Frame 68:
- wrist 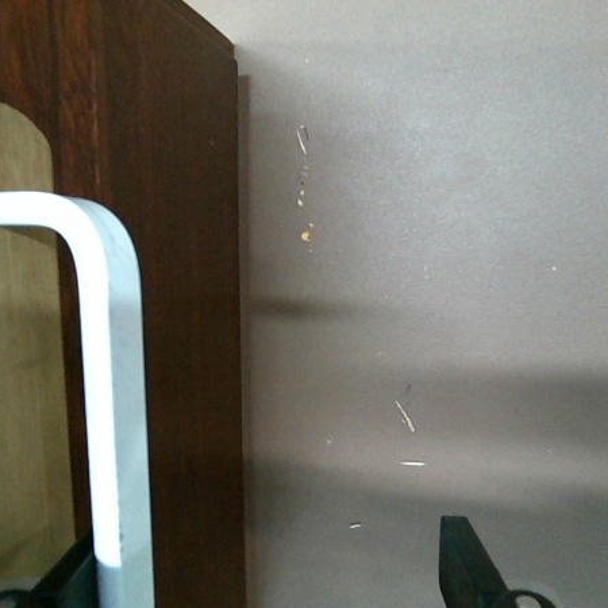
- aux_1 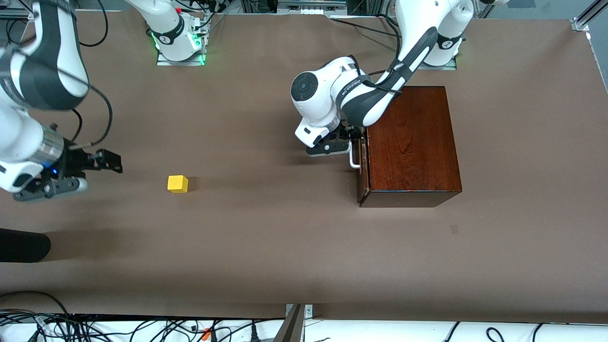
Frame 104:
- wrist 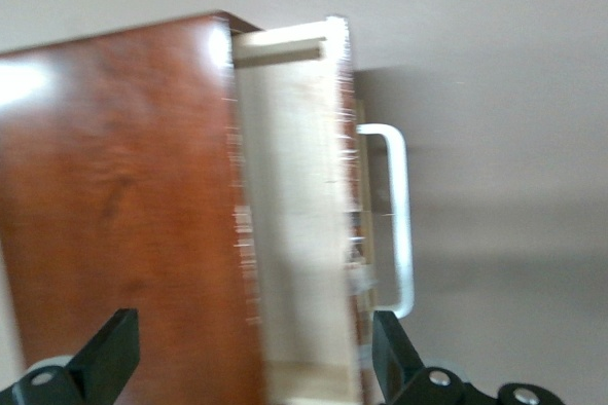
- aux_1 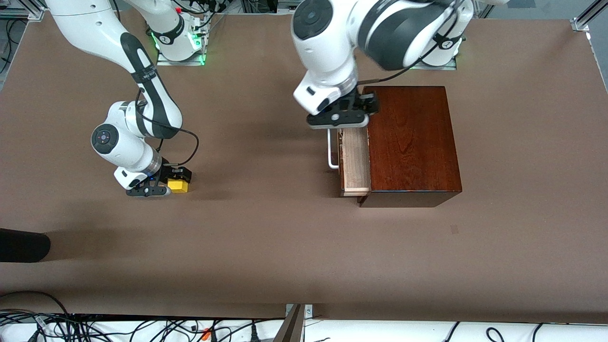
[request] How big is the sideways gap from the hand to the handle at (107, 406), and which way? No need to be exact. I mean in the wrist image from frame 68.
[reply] Left 0.04 meters
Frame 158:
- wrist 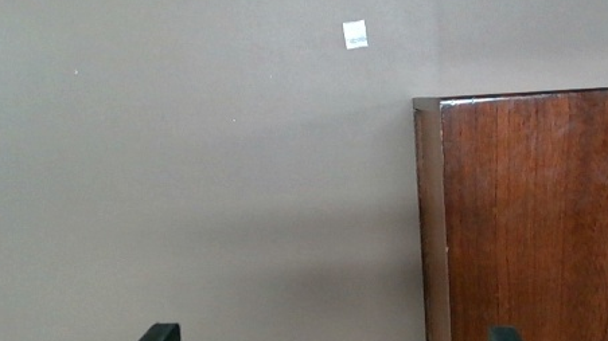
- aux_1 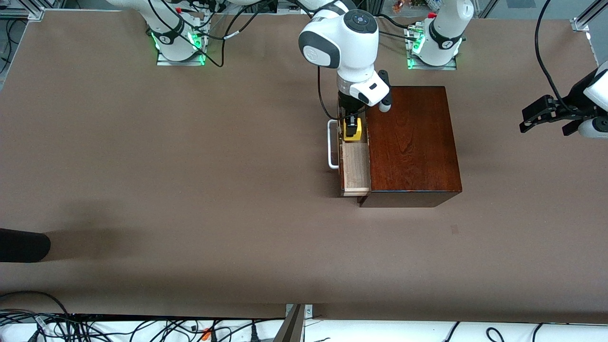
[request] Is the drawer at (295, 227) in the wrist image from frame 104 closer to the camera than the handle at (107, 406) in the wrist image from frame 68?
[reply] Nope
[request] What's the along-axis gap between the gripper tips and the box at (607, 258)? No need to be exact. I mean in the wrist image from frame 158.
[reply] 0.23 meters
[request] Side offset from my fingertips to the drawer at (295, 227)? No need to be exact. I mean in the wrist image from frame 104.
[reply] Right 0.02 meters
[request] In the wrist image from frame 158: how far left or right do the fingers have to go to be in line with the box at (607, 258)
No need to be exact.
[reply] Right 0.19 meters
